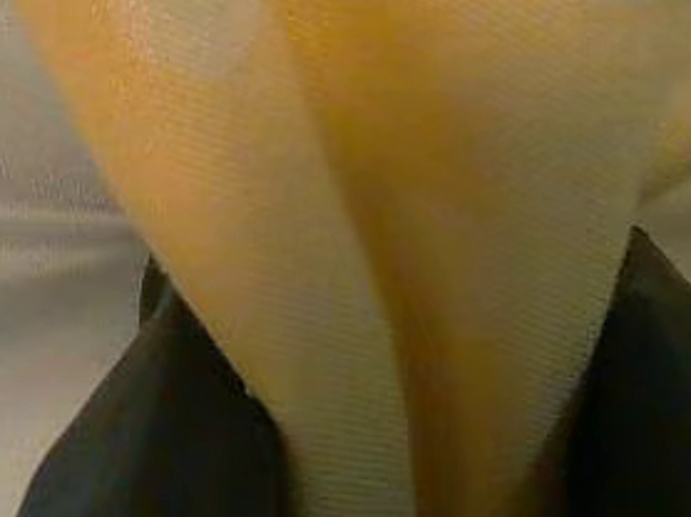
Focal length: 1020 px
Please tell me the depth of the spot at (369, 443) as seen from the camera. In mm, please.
68mm
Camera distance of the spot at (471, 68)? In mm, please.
59mm
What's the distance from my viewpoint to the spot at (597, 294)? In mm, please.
68mm
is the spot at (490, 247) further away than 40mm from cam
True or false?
true
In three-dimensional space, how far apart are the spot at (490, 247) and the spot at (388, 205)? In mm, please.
7mm
